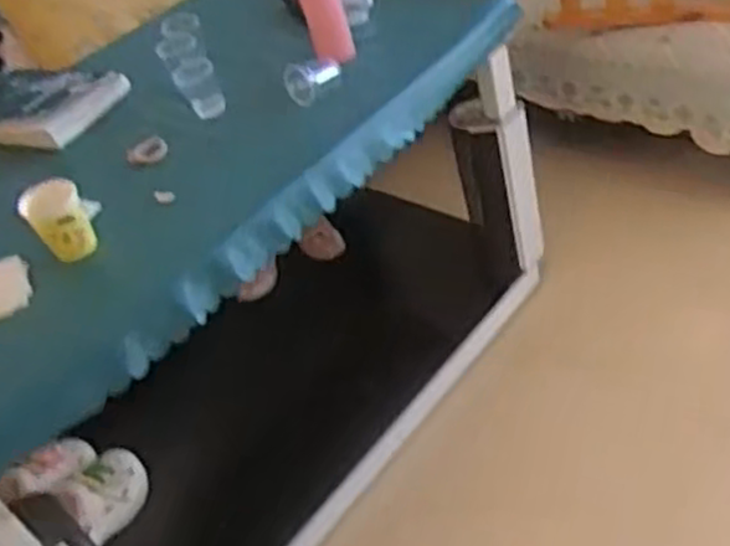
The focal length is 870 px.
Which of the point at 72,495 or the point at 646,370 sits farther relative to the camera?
the point at 646,370

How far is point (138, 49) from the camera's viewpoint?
1.70 metres

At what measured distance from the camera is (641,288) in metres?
2.03

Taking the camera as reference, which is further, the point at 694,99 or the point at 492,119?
the point at 694,99

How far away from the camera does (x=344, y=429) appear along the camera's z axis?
2189 millimetres

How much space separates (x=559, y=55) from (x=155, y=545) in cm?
152.3

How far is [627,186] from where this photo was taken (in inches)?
80.11

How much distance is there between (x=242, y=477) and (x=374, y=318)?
19.36 inches

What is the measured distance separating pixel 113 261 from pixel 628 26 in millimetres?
1295

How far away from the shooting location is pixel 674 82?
6.405ft

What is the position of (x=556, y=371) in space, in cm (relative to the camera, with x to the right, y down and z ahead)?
(47.1, 24.2, 208.5)

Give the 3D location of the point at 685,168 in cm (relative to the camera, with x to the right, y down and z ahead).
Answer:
(78.6, -25.6, 202.3)

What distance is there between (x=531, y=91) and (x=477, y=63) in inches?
27.56

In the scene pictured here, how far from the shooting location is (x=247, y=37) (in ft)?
5.77

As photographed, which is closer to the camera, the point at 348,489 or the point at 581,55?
the point at 348,489

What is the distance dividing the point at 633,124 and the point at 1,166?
4.564ft

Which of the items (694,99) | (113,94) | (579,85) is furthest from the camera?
(579,85)

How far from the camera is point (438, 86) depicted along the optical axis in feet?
4.78

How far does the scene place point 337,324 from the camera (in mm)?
2205

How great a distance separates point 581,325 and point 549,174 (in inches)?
14.73

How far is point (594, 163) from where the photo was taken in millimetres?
2064

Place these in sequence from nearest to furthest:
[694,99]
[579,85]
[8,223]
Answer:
[8,223] < [694,99] < [579,85]

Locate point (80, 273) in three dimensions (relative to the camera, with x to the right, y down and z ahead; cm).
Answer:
(-40.8, -0.2, 135.0)
